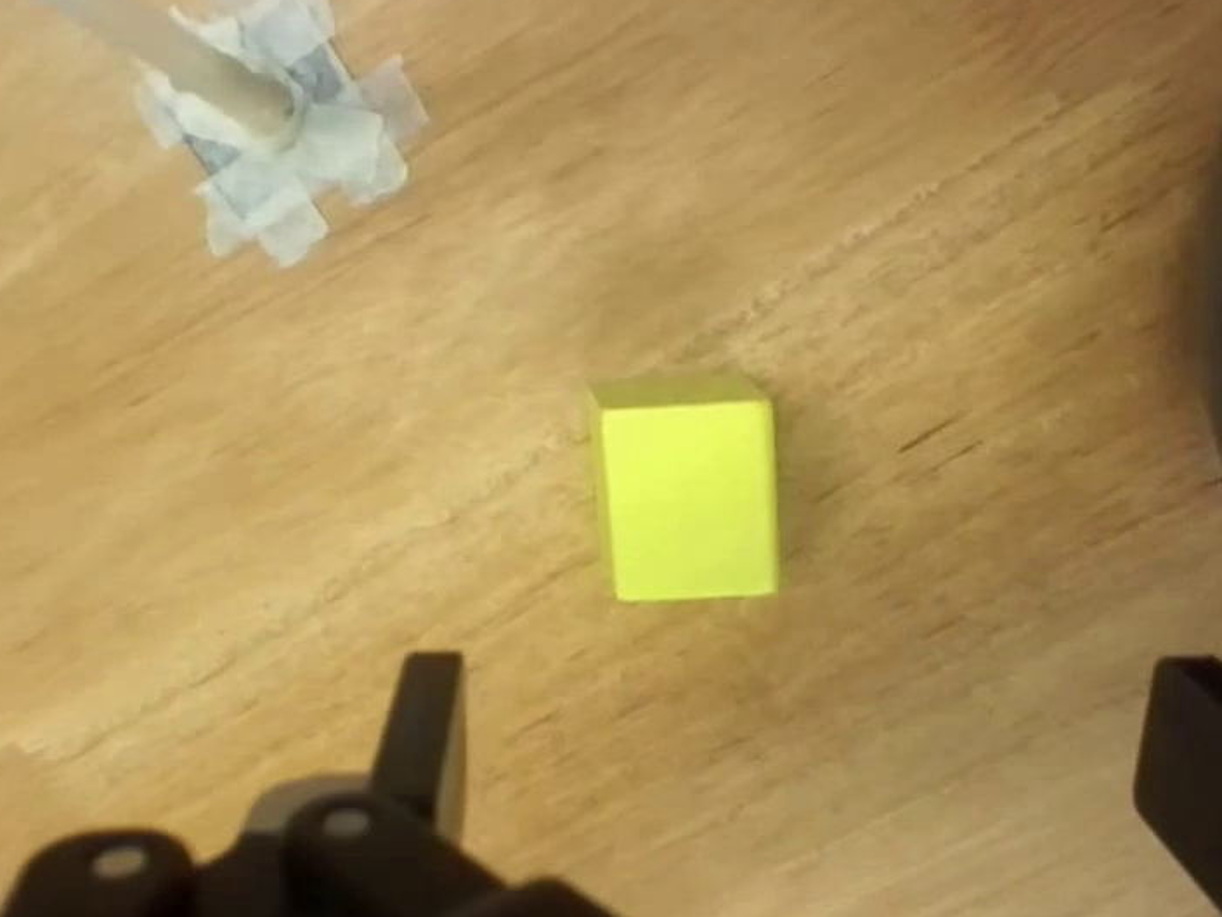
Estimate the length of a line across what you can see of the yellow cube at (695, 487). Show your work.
True size: about 2.9 cm
Endpoints: (602, 492), (777, 483)
Size in the image = sqrt((777 - 602)^2 + (492 - 483)^2) = 175 px
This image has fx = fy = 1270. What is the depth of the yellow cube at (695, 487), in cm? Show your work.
Depth = focal length * true size / size in the image = 1270 * 2.9 / 175 = 21.0 cm
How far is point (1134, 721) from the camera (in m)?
0.245
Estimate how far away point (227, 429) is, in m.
0.249
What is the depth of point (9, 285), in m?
0.245
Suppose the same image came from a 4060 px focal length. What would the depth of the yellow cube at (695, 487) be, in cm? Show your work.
Depth = focal length * true size / size in the image = 4060 * 2.9 / 175 = 67.3 cm
